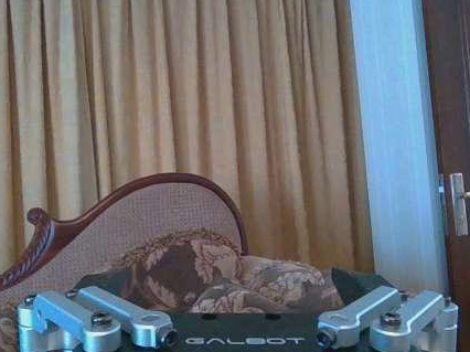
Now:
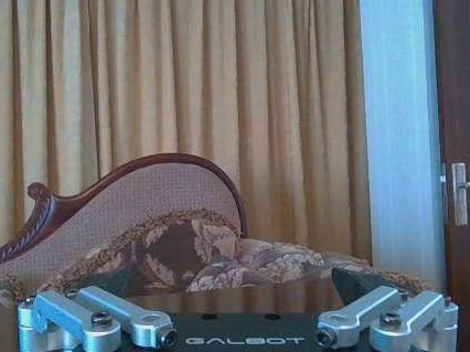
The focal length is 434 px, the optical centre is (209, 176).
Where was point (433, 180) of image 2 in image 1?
[431, 190]
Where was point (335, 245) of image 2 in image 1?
[337, 259]
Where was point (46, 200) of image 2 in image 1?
[46, 225]
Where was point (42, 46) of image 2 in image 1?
[38, 70]
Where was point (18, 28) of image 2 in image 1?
[13, 53]
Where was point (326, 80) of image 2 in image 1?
[321, 92]
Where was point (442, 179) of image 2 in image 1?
[441, 189]
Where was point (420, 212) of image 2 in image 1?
[421, 223]
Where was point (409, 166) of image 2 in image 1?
[408, 176]
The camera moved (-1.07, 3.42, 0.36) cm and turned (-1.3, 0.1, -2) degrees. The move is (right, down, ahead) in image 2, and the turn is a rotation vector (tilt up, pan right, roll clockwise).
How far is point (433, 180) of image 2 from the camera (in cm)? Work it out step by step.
Same point in image 1: (431, 190)
Lens distortion: small
With the camera's turn undone = (431, 190) rotated by (1.3, -0.1, 2) degrees = (429, 188)
Parallax in y = 188 - 180 = 8 px, too small to triangulate
Depth ≈ 174.4 cm
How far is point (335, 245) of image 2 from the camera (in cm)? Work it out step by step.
Same point in image 1: (337, 259)
Lens distortion: small
With the camera's turn undone = (337, 259) rotated by (1.3, -0.1, 2) degrees = (333, 253)
Parallax in y = 253 - 245 = 8 px, too small to triangulate
Depth ≈ 254.1 cm
